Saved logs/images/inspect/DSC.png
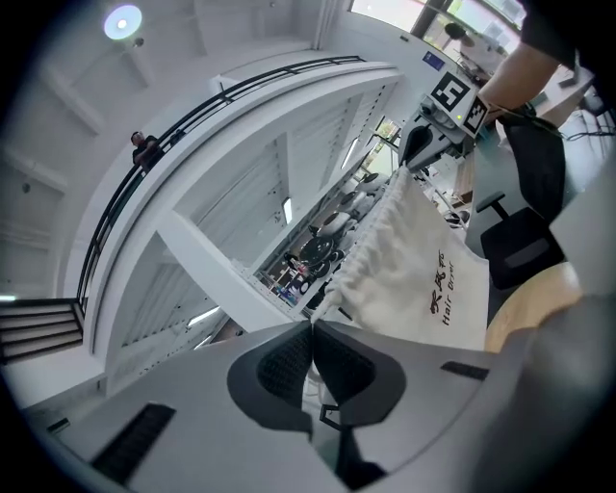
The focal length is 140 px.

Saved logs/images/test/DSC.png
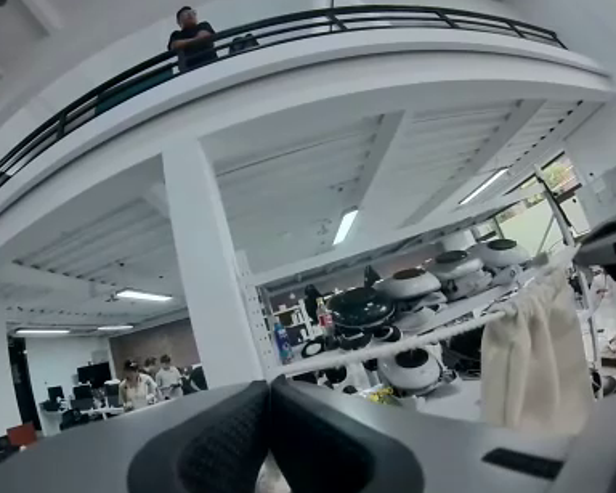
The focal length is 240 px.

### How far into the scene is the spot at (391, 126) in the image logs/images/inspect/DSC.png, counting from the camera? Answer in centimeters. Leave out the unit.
346.1

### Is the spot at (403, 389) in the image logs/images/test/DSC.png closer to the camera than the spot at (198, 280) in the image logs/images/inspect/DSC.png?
no

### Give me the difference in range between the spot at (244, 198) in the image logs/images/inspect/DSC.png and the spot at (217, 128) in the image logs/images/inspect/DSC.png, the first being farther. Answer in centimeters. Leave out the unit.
107.9

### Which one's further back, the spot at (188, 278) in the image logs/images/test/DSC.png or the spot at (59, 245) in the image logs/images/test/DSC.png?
spot at (59, 245) in the image logs/images/test/DSC.png

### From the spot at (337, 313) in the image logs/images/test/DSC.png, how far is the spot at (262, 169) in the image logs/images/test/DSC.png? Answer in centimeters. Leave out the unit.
143.1

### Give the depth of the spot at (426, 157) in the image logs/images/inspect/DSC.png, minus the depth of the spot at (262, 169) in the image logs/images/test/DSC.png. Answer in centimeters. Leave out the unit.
-184.9

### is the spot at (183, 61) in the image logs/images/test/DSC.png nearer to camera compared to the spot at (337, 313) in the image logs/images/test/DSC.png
no

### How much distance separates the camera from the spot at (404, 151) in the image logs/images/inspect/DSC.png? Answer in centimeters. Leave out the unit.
22.1

